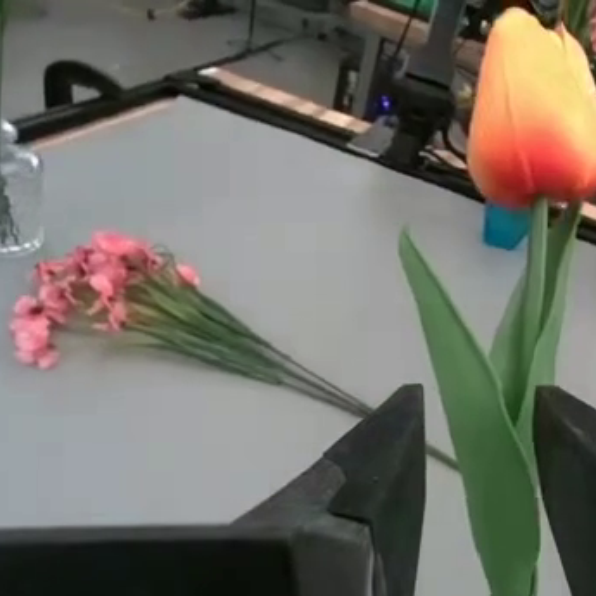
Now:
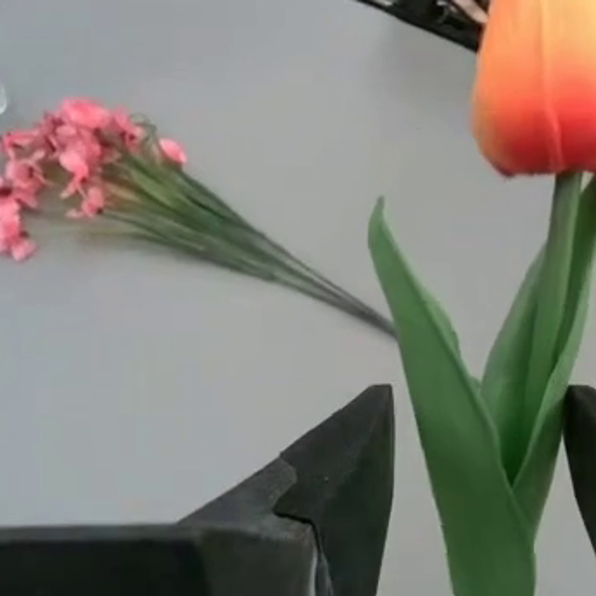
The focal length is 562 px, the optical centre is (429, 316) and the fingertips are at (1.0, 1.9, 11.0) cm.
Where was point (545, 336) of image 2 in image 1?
[531, 320]
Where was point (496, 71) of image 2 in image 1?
[483, 128]
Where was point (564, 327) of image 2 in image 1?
[543, 313]
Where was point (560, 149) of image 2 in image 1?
[531, 178]
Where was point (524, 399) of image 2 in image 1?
[520, 376]
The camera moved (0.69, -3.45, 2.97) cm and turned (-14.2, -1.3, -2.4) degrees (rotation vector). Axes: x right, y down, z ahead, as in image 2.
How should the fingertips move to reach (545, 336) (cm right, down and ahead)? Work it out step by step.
Same point in image 1: (531, 320)
Lens distortion: small
With the camera's turn undone = (531, 320) rotated by (14.2, 1.3, 2.4) degrees = (550, 183)
Shift in y = 183 − 336 = -153 px
Pixels from centre = 183 − 316 = -133 px
Depth = (focal length × move down − pixels from centre × move ahead) / shift = (562 × (-3.45) − (-133) × 2.97) / (-153) = (-1938.9 − (-395.01)) / (-153) = -1543.89 / (-153) = 10.1 cm
Right of the camera = (x − centre x) × depth / focal length = (545 − 429) × 10.1 / 562 = 2.1 cm
Down from the camera = (y − centre y) × depth / focal length = (336 − 316) × 10.1 / 562 = 0.4 cm
From the fingertips = (right, down, depth) − fingertips = (2.1, 0.4, 10.1) − (1.0, 1.9, 11.0) = (1.1, -1.5, -0.9) cm
Between the fingers? maybe
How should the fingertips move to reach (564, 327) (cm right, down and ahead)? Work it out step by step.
Same point in image 1: (543, 313)
Lens distortion: small
With the camera's turn undone = (543, 313) rotated by (14.2, 1.3, 2.4) degrees = (563, 176)
Shift in y = 176 − 327 = -151 px
Pixels from centre = 176 − 316 = -140 px
Depth = (focal length × move down − pixels from centre × move ahead) / shift = (562 × (-3.45) − (-140) × 2.97) / (-151) = (-1938.9 − (-415.8)) / (-151) = -1523.1 / (-151) = 10.1 cm
Right of the camera = (x − centre x) × depth / focal length = (564 − 429) × 10.1 / 562 = 2.4 cm
Down from the camera = (y − centre y) × depth / focal length = (327 − 316) × 10.1 / 562 = 0.2 cm
From the fingertips = (right, down, depth) − fingertips = (2.4, 0.2, 10.1) − (1.0, 1.9, 11.0) = (1.4, -1.7, -0.9) cm
Between the fingers? no
